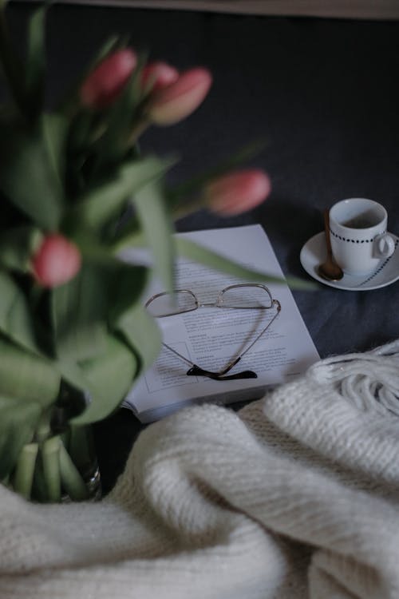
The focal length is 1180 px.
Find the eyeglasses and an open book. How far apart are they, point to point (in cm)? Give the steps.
Eyeglasses: pixel (223, 300), depth: about 122.8 cm
Open book: pixel (223, 333), depth: about 118.9 cm
Offset in the image plane: about 3.3 cm
Depth offset = 122.8 - 118.9 = 3.9 cm
Distance = sqrt(offset in the image plane^2 + depth offset^2) = sqrt(3.3^2 + 3.9^2) = 5.1 cm
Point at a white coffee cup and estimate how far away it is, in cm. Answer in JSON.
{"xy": [359, 235], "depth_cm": 121.7}
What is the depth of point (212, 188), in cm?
80.7
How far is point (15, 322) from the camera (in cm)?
85.3
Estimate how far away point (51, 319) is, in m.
0.855
